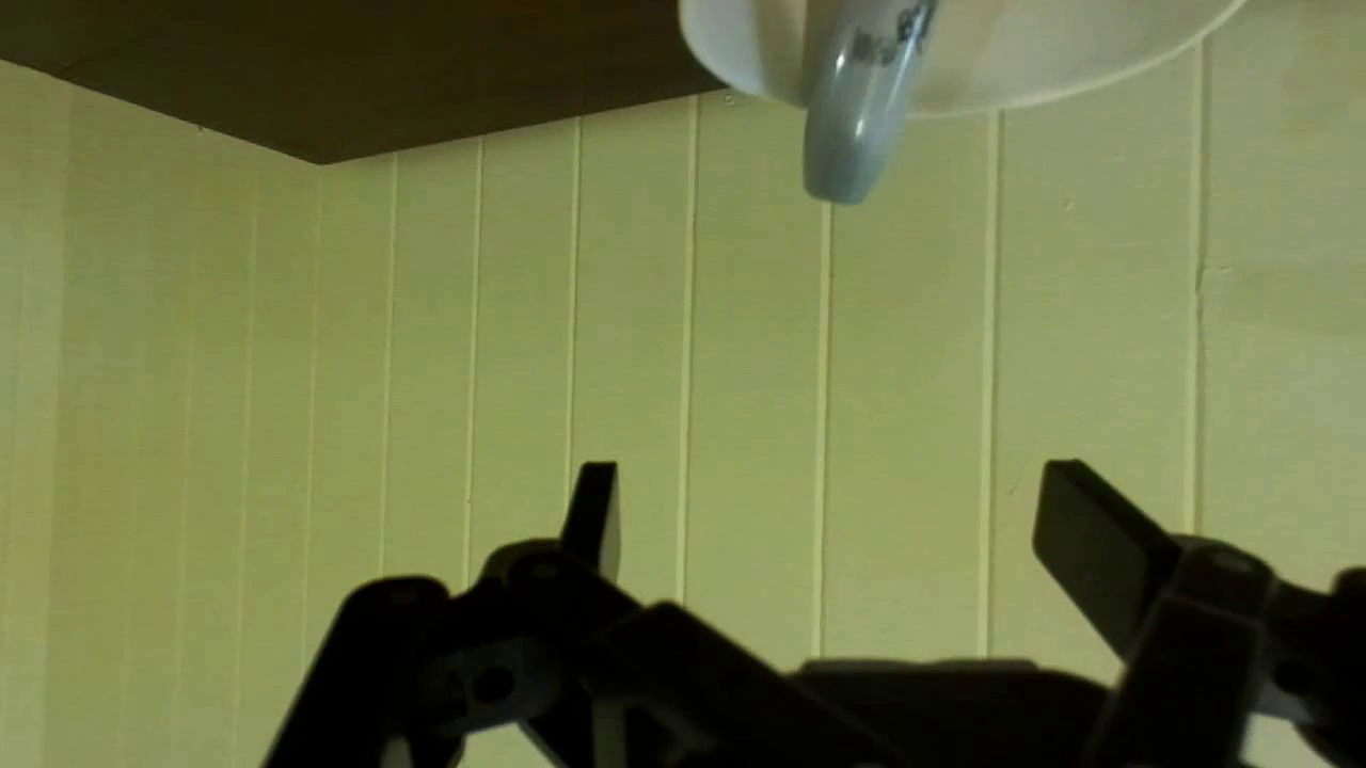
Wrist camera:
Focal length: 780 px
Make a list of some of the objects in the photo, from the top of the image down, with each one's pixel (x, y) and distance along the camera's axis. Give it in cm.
- dark brown wooden board: [312, 80]; 42.5 cm
- gray handled utensil: [858, 97]; 15.4 cm

